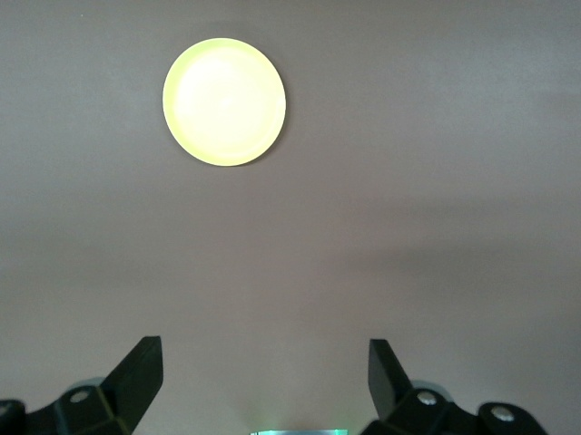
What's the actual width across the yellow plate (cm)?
It's about 18.4 cm across.
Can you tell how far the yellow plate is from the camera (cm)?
Close to 53.7 cm.
